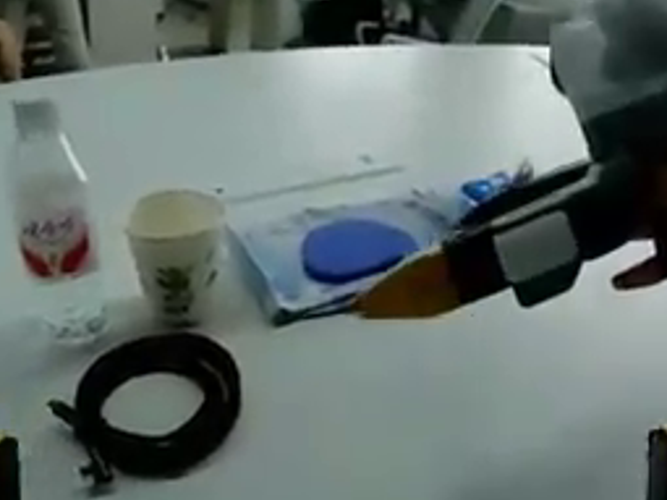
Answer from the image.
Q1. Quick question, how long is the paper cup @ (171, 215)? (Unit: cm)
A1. 9.7

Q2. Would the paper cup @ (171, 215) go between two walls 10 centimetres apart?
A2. Yes.

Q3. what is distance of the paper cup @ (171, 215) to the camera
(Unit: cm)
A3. 39.5

